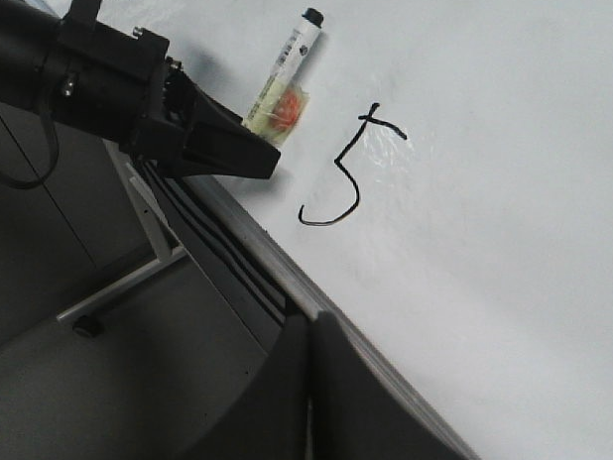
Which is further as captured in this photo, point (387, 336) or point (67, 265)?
point (67, 265)

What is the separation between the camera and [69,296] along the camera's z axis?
1339 mm

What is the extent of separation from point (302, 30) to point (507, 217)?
0.184 metres

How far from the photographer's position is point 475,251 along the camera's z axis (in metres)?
0.267

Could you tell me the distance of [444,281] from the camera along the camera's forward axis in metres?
0.278

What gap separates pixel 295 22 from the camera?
1.163 feet

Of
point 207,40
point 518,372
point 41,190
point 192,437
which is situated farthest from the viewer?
point 192,437

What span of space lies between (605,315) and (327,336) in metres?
0.188

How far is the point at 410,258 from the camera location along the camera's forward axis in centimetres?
29.2

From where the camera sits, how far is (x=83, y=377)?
1296mm

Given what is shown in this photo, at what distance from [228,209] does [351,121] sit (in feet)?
0.410

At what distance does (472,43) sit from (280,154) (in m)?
0.133

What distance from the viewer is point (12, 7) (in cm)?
25.1

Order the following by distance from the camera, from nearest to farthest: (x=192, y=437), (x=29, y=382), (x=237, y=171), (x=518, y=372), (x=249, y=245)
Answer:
(x=518, y=372), (x=237, y=171), (x=249, y=245), (x=192, y=437), (x=29, y=382)

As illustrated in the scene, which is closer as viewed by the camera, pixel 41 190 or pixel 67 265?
pixel 41 190

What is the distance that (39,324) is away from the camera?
135.2 cm

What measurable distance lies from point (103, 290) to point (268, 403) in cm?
141.5

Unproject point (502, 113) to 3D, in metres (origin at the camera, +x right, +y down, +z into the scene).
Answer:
(0.106, -0.063, 0.260)

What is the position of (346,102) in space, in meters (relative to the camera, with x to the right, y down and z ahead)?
(0.027, -0.086, 0.325)

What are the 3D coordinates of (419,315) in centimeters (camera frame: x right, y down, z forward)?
(6.7, 5.1, 28.7)

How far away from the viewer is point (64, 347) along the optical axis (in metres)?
1.348

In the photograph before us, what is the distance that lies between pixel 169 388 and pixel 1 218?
0.564 metres

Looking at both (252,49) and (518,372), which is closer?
(518,372)
